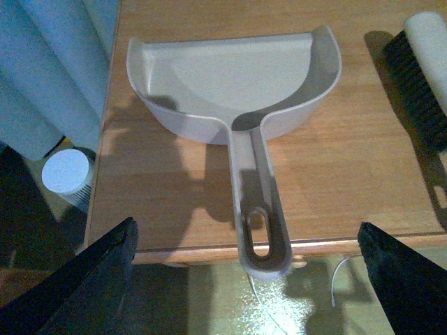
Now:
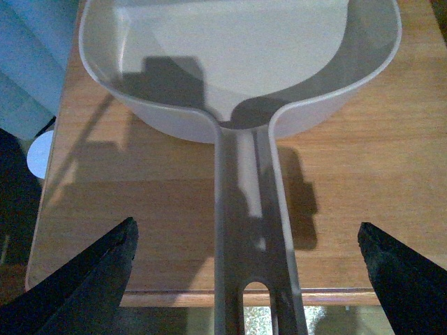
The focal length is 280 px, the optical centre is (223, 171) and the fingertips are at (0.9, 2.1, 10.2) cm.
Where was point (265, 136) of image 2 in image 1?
[257, 132]
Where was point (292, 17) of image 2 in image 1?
[273, 56]
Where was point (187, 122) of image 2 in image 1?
[205, 126]
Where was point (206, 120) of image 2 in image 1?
[219, 124]
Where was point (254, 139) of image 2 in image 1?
[251, 137]
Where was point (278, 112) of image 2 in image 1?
[265, 116]
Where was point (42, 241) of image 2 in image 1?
[96, 216]
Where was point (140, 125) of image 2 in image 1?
[166, 133]
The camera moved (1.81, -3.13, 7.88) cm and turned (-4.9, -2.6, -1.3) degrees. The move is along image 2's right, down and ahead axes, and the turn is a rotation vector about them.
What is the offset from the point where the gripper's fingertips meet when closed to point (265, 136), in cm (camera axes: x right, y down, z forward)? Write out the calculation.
Match in image 1: (257, 132)
Lens distortion: small
Without the rotation = (257, 132) rotated by (4.9, 2.6, 1.3) degrees = (272, 108)
Disparity in y = 108 - 136 = -28 px
Pixels from centre = 108 - 171 = -63 px
Depth = (focal length · move down - pixels from centre · move ahead) / disparity = (280 · (-3.13) - (-63) · 7.88) / (-28) = (-876.4 - (-496.44)) / (-28) = -379.96 / (-28) = 13.6 cm
Right of the camera = (x - centre x) · depth / focal length = (265 - 223) · 13.6 / 280 = 2.0 cm
Down from the camera = (y - centre y) · depth / focal length = (136 - 171) · 13.6 / 280 = -1.7 cm
From the fingertips = (right, down, depth) - fingertips = (2.0, -1.7, 13.6) - (0.9, 2.1, 10.2) = (1.1, -3.8, 3.4) cm
Would the fingertips close on that exact spot? no
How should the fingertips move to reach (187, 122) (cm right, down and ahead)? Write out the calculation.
Match in image 1: (205, 126)
Lens distortion: small
Without the rotation = (205, 126) rotated by (4.9, 2.6, 1.3) degrees = (219, 101)
Disparity in x = 219 - 187 = 32 px
Pixels from centre = 219 - 223 = -4 px
Depth = (focal length · move right - pixels from centre · move ahead) / disparity = (280 · 1.81 - (-4) · 7.88) / 32 = (506.8 - (-31.52)) / 32 = 538.32 / 32 = 16.8 cm
Right of the camera = (x - centre x) · depth / focal length = (187 - 223) · 16.8 / 280 = -2.2 cm
Down from the camera = (y - centre y) · depth / focal length = (122 - 171) · 16.8 / 280 = -2.9 cm
From the fingertips = (right, down, depth) - fingertips = (-2.2, -2.9, 16.8) - (0.9, 2.1, 10.2) = (-3.1, -5.0, 6.6) cm
Would the fingertips close on that exact spot? no
